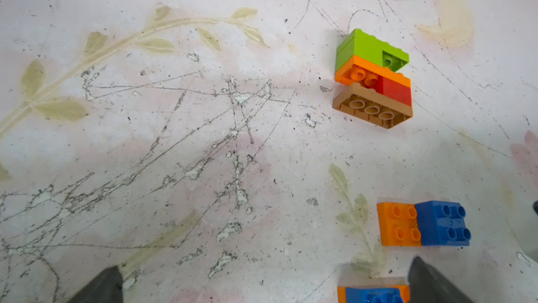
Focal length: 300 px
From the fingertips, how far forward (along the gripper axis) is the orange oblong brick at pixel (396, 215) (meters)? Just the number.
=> 0.120
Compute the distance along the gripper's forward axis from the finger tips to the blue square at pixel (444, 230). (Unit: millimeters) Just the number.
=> 108
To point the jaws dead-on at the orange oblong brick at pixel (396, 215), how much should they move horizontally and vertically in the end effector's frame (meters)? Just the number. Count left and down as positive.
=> (-0.105, 0.090)
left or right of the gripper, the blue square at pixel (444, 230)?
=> right
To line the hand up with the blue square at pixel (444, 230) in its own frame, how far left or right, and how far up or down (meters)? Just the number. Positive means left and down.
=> (-0.138, 0.093)
